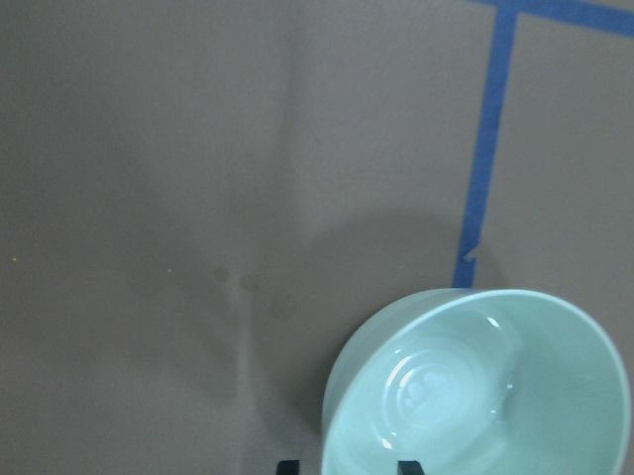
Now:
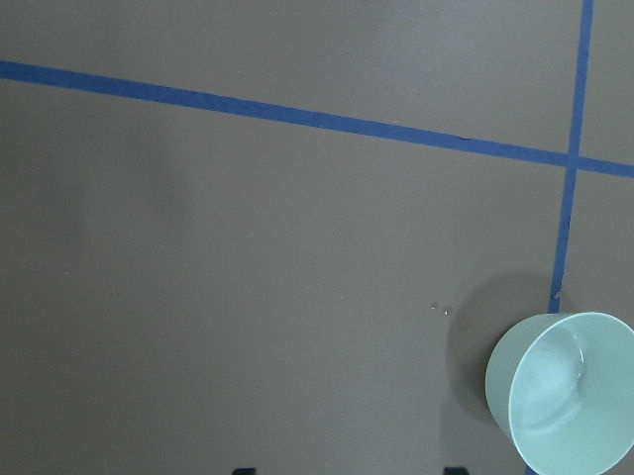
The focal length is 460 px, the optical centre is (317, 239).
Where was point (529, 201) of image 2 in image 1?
[414, 73]
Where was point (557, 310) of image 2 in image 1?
[469, 279]
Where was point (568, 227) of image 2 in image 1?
[492, 126]
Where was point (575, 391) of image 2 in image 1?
[499, 420]
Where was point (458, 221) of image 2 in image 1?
[263, 109]
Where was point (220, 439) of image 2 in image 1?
out of view
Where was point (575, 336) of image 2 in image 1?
[499, 327]
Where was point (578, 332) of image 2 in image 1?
[502, 319]
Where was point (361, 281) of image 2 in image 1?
[57, 227]
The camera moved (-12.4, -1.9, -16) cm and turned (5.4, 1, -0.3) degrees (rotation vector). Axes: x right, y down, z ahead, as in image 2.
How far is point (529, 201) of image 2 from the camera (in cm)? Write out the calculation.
Match in image 1: (414, 73)
Lens distortion: small
Without the rotation = (414, 73) rotated by (-5.4, -1, 0.3) degrees = (404, 121)
Shift in x = 404 - 529 = -125 px
Pixels from centre = 404 - 317 = 87 px
Depth = (focal length * move right - pixels from centre * move ahead) / shift = (460 * (-12.4) - 87 * (-16)) / (-125) = (-5704 - (-1392)) / (-125) = -4312 / (-125) = 34.5 cm
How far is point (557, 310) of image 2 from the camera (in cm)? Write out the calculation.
Match in image 1: (469, 279)
Lens distortion: small
Without the rotation = (469, 279) rotated by (-5.4, -1, 0.3) degrees = (462, 324)
Shift in x = 462 - 557 = -95 px
Pixels from centre = 462 - 317 = 145 px
Depth = (focal length * move right - pixels from centre * move ahead) / shift = (460 * (-12.4) - 145 * (-16)) / (-95) = (-5704 - (-2320)) / (-95) = -3384 / (-95) = 35.6 cm
